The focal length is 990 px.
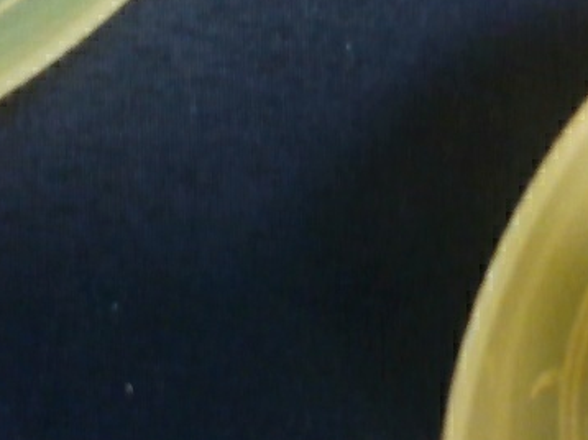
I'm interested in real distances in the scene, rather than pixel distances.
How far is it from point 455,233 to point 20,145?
0.057 metres

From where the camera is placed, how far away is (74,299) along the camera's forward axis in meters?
0.131

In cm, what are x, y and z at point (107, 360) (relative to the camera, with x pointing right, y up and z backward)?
(-2.4, -1.8, -13.1)

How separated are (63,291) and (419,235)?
4.6cm

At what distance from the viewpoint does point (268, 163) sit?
0.422ft

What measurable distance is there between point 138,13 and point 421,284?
0.050 meters

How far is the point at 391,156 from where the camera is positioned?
0.127 meters

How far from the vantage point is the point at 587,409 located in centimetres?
12.5

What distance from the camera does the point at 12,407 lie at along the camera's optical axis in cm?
13.2

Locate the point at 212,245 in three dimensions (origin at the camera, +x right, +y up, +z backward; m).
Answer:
(-0.010, -0.003, -0.129)

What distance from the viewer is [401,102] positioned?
12.7 centimetres

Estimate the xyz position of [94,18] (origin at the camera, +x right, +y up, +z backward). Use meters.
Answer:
(-0.021, 0.022, -0.108)

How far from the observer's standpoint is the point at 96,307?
13.1 cm

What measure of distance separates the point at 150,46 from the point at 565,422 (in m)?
0.071

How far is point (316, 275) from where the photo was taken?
12.9 centimetres

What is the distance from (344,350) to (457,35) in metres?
0.043

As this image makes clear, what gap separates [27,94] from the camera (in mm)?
130
